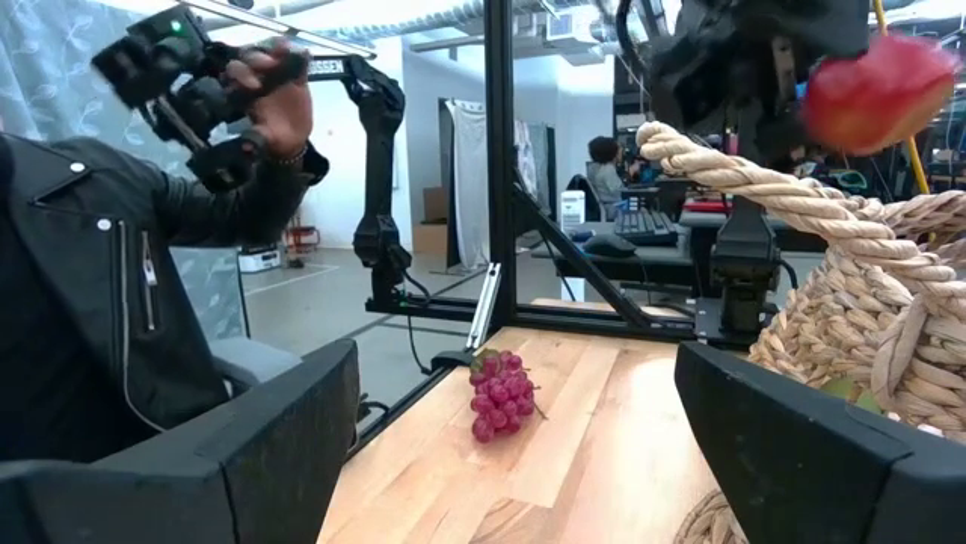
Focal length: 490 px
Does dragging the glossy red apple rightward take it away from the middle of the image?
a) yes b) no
a)
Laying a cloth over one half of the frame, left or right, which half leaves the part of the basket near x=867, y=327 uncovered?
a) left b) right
a)
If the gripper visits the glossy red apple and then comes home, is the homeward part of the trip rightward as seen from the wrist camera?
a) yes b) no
b)
